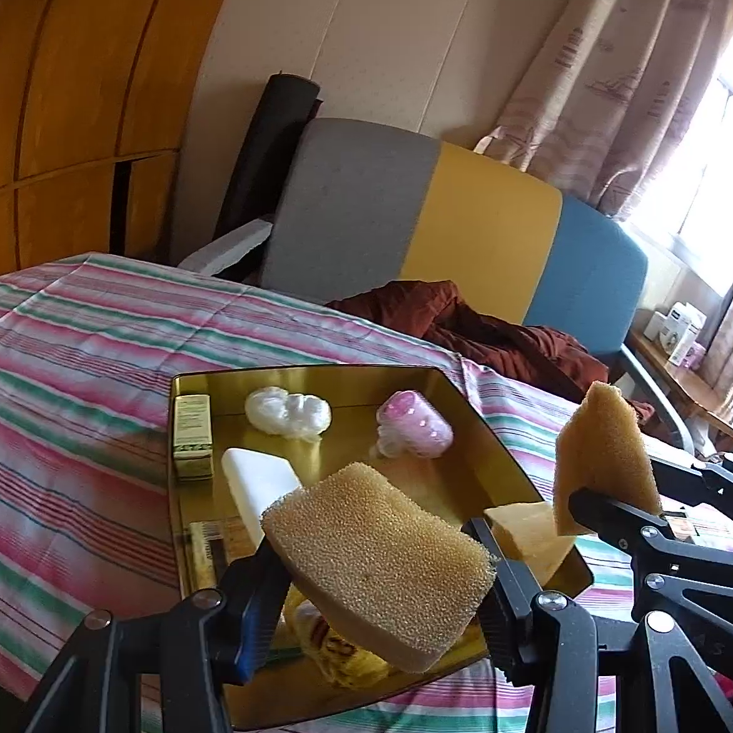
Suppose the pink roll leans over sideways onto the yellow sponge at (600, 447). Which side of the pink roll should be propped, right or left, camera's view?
right
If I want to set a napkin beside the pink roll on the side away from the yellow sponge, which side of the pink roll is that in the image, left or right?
left
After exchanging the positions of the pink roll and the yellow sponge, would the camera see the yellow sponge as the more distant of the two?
yes
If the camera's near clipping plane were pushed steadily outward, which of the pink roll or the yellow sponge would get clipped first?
the yellow sponge
